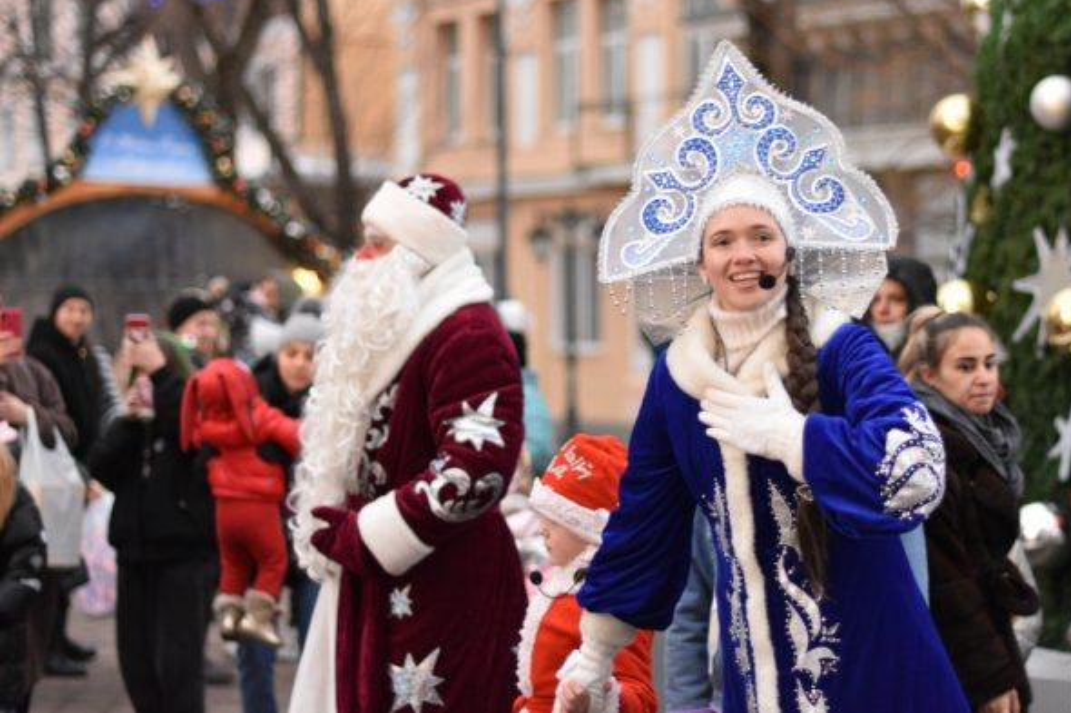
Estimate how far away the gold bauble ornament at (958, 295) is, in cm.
809.4
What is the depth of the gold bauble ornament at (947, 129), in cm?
840.6
